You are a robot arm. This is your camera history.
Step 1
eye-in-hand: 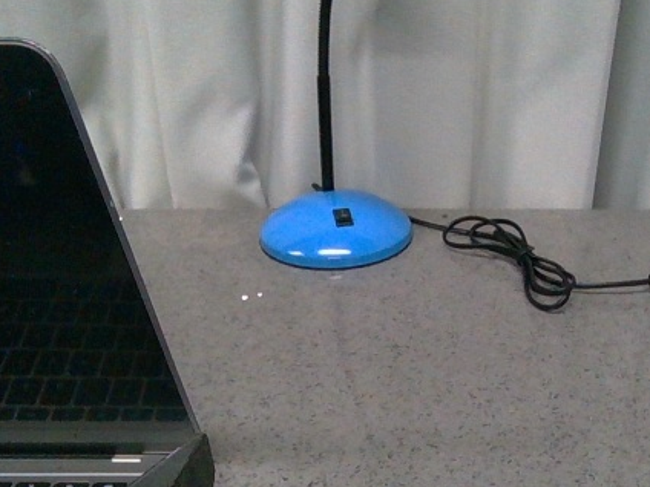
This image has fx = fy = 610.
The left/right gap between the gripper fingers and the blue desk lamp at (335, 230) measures 7 cm to the left.
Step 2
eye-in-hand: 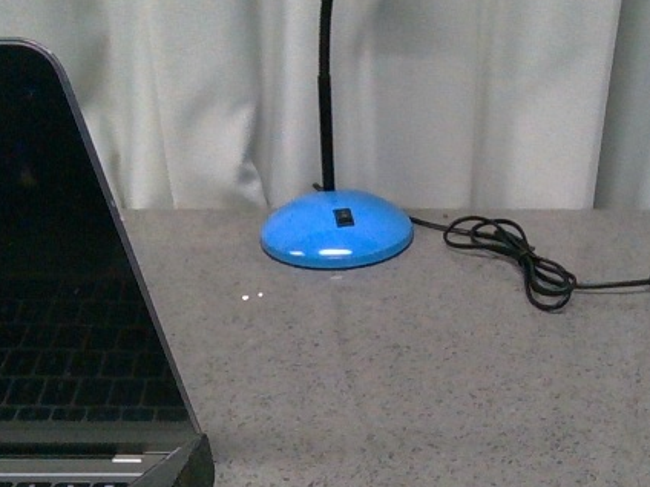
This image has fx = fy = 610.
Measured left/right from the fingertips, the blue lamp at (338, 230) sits 7 cm to the left.
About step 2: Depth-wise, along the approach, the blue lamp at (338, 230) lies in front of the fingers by 42 cm.
